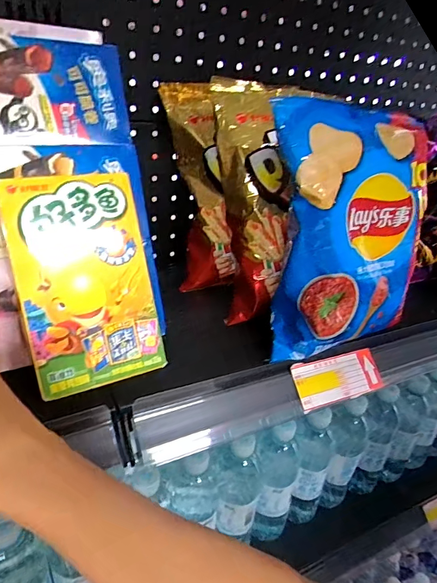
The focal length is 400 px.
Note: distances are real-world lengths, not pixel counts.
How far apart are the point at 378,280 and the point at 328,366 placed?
3.52 inches

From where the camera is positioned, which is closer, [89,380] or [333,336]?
[89,380]

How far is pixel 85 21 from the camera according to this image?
15.01 inches

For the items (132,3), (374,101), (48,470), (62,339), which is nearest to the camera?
(48,470)

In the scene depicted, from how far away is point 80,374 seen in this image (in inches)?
11.27

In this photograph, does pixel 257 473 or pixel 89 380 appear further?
pixel 257 473

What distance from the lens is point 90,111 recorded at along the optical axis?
1.096 ft

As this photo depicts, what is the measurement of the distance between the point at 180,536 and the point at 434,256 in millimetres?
415

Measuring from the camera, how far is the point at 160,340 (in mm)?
314

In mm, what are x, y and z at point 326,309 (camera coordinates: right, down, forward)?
(90, 15, 336)

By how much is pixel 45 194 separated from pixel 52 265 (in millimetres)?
49

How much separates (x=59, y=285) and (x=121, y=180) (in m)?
0.091

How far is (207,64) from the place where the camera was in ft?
1.441

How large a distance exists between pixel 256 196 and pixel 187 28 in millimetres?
192

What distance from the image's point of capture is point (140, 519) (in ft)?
0.785

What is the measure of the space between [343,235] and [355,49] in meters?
0.327

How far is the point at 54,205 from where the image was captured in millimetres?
281

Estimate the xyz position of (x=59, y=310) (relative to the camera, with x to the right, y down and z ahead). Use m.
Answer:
(-0.111, 0.013, 0.281)

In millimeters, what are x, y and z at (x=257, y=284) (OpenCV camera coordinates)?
(38, -7, 393)

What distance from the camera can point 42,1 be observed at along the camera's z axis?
362 mm

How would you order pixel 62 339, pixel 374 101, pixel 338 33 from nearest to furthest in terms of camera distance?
1. pixel 62 339
2. pixel 338 33
3. pixel 374 101

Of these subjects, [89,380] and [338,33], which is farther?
[338,33]

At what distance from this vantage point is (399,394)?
24.66 inches
